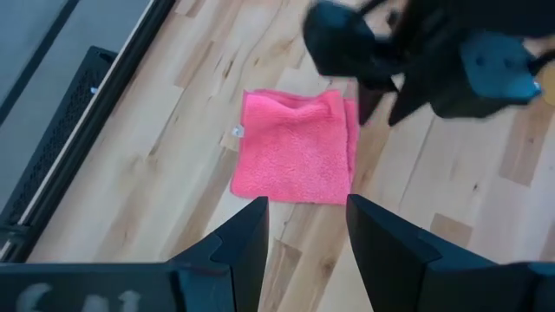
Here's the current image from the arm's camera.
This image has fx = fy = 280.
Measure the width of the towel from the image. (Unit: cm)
15.6
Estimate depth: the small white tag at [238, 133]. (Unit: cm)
40.4
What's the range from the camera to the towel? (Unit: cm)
37.4
